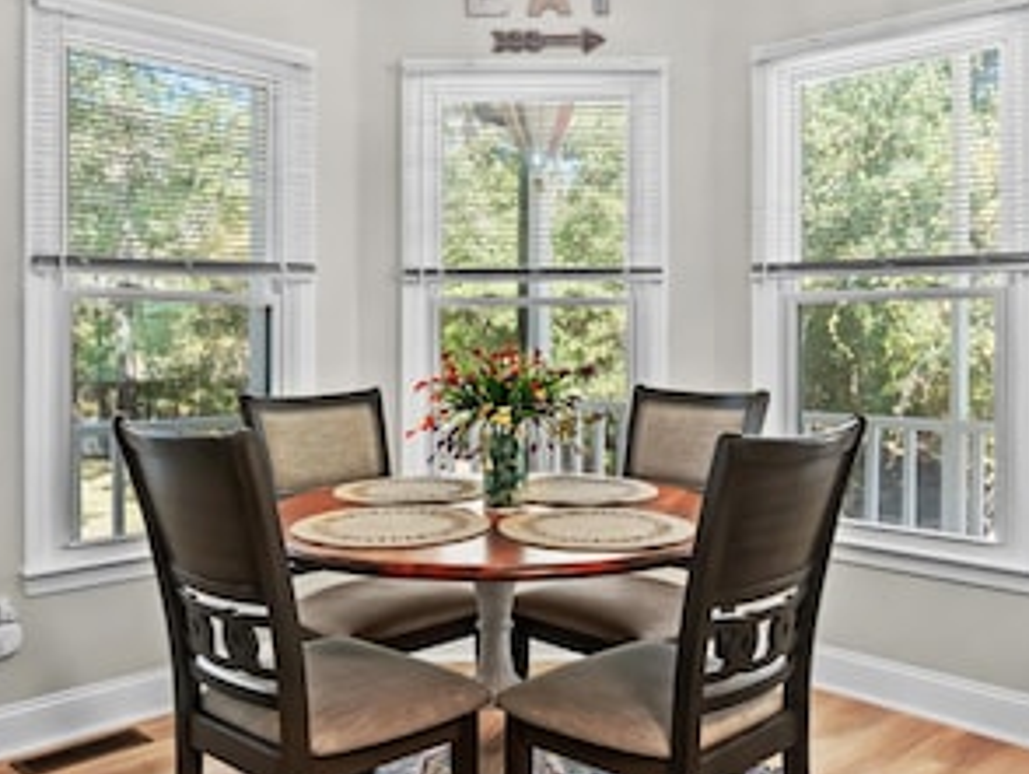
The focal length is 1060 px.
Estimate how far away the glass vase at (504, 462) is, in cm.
251.4
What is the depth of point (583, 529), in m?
2.16
